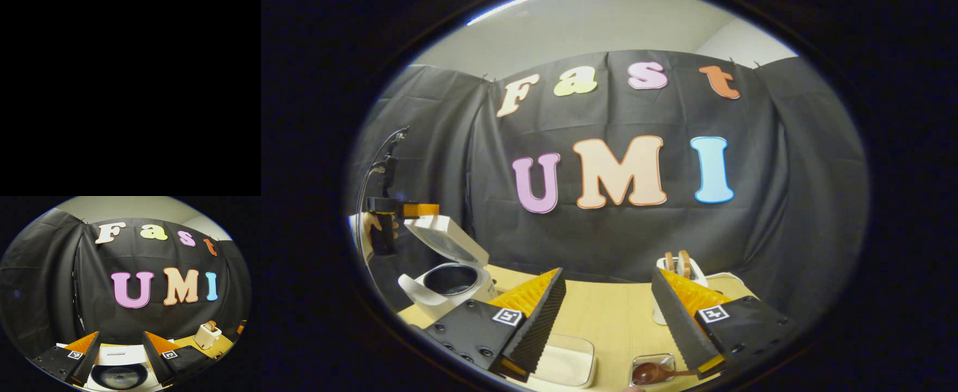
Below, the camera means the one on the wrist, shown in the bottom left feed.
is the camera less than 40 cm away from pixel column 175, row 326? Nope
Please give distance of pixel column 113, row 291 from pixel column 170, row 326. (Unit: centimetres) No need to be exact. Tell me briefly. Roughly 56 cm.
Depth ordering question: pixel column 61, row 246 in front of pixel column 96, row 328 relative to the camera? Yep
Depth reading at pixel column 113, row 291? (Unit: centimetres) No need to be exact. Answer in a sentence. It's roughly 61 cm from the lens.
